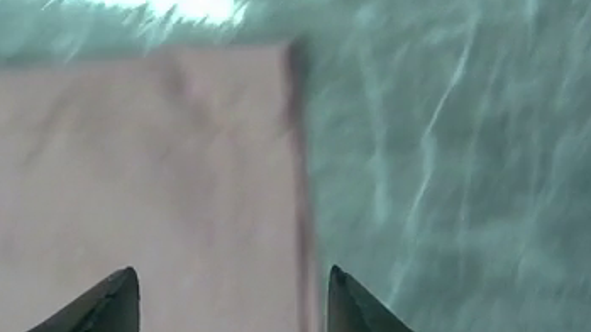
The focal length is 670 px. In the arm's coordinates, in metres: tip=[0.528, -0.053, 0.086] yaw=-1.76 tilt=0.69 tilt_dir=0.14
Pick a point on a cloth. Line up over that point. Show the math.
Cloth: pixel (4, 173)
Going straight down, the gripper lands at: (298, 210)
Offset right in the image ≈ -0.106 m
Offset up in the image ≈ 0.008 m
Image right, in the arm's axes = (cos(yaw), sin(yaw)) = (cos(-1.76), sin(-1.76)) = (-0.188, -0.982)
Image up, in the arm's axes = (-sin(yaw), cos(yaw)) = (0.982, -0.188)
Move = offset right × image right + offset up × image up = -0.106 × (-0.188, -0.982) + 0.008 × (0.982, -0.188) = (0.028, 0.103) m
Target = tip + move = (0.528, -0.053) + (0.028, 0.103) = (0.556, 0.050) m
Distance to move = √(0.028² + 0.103²) = 0.107 m
Lined up to begin with (within 0.02 m)? 0.107 ≥ 0.02, so no
